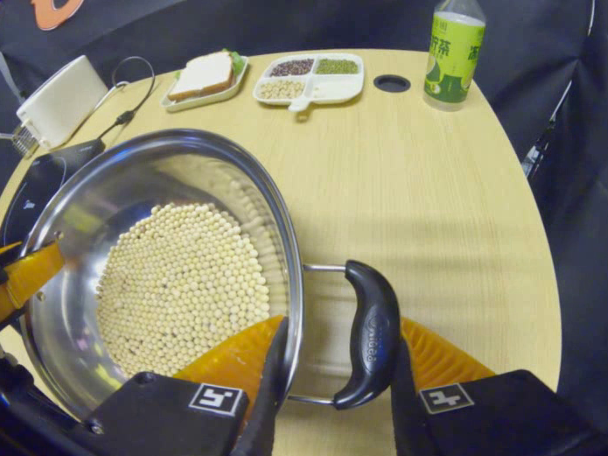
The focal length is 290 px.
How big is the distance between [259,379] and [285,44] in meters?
0.705

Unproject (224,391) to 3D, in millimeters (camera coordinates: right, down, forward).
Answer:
(-26, 58, 71)

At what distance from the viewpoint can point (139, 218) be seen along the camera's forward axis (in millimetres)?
252

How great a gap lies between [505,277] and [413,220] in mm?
104

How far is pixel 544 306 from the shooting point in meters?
0.170

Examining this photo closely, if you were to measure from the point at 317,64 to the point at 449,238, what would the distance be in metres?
0.375

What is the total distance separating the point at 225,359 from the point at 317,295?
0.130m

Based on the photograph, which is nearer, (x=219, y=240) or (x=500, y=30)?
(x=219, y=240)

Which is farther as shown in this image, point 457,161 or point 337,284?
point 457,161

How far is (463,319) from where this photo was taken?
0.186 meters

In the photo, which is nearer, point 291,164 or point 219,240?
point 219,240

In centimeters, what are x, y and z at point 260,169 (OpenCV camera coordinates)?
(-2.6, -3.8, 15.8)

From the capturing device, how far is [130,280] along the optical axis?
0.229m

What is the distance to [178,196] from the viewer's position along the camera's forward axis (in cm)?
24.5

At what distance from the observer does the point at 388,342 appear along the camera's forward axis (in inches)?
4.06

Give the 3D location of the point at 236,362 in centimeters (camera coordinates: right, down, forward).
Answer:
(-2.7, 6.0, 9.7)

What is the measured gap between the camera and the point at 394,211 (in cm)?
24.8

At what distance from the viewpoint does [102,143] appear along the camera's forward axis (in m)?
0.334

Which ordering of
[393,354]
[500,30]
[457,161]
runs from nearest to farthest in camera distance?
[393,354], [457,161], [500,30]

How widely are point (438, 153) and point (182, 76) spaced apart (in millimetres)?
451

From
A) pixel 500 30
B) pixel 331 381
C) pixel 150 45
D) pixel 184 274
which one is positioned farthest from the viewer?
pixel 150 45

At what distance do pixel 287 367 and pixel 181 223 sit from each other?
18.7 cm

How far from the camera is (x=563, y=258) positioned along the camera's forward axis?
1.736ft
